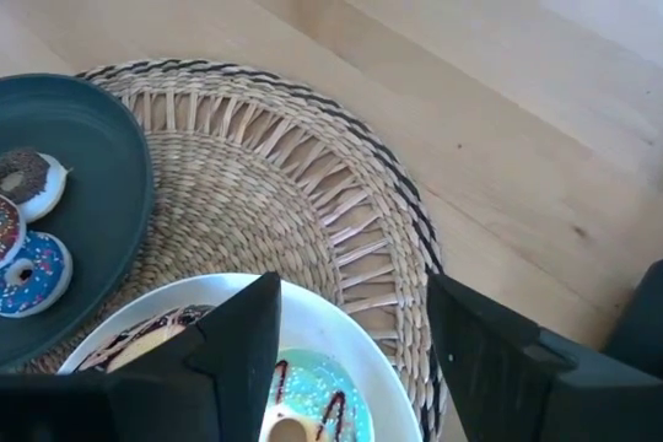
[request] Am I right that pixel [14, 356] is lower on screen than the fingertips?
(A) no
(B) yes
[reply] (B) yes
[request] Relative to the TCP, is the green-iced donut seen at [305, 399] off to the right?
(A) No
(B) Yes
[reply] (A) No
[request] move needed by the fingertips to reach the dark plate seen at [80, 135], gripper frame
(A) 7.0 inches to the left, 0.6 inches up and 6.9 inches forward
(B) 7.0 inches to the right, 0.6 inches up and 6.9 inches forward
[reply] (A) 7.0 inches to the left, 0.6 inches up and 6.9 inches forward
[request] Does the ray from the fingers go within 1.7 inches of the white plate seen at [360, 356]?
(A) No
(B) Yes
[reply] (A) No
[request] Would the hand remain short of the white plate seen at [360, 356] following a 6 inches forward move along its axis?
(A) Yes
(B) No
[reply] (B) No
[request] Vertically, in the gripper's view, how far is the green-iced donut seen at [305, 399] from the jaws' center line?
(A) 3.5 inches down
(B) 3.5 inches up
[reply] (A) 3.5 inches down
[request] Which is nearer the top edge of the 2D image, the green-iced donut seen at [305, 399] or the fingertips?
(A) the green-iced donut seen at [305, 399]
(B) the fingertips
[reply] (B) the fingertips
